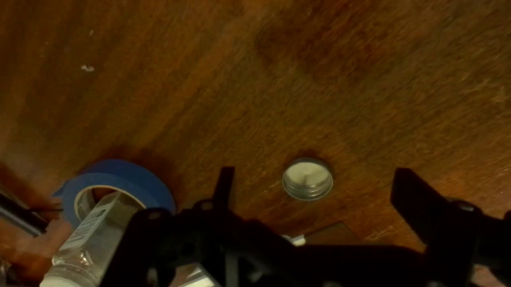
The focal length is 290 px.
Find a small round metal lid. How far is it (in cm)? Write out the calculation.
Pixel: (307, 179)
Edge pixels: (282, 179), (333, 179)
Span in pixels = 333 - 282 = 51 px
Real span ≈ 4.6 cm
Depth = focal length * real span / span in pixels = 290 * 4.6 / 51 = 26.2 cm
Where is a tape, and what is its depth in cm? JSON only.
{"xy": [131, 177], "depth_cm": 27.4}
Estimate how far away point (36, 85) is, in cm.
25.9
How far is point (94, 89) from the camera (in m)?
0.252
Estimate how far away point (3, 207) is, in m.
0.329
